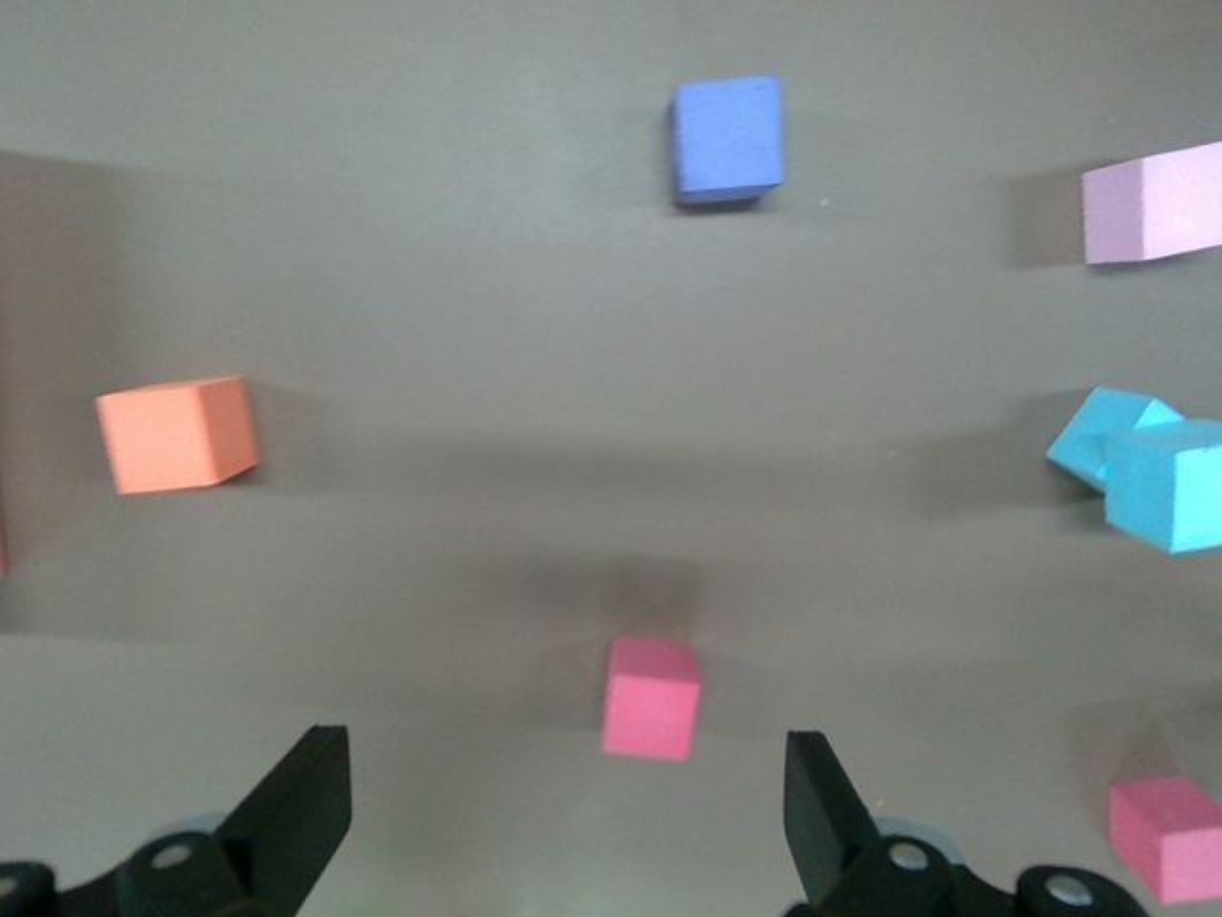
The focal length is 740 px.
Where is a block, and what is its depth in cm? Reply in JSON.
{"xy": [176, 434], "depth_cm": 45.0}
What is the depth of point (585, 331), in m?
0.50
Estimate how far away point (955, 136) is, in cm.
47.8
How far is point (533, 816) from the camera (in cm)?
58.5
